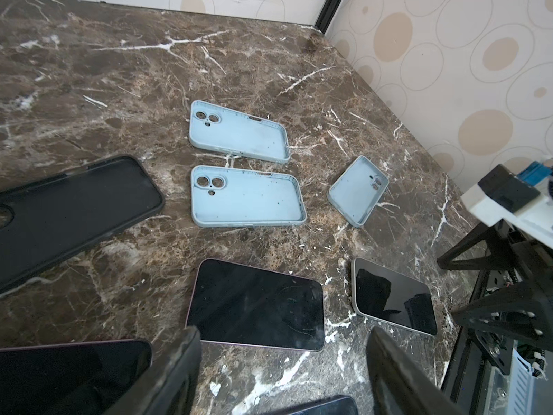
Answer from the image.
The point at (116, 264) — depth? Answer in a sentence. The depth of the point at (116, 264) is 21.7 cm.
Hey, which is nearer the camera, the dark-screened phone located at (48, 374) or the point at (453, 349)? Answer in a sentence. Comparing the dark-screened phone located at (48, 374) with the point at (453, 349), the nearer to the camera is the dark-screened phone located at (48, 374).
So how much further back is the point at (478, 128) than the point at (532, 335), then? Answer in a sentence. From the viewpoint, the point at (478, 128) is farther than the point at (532, 335) by approximately 35.5 cm.
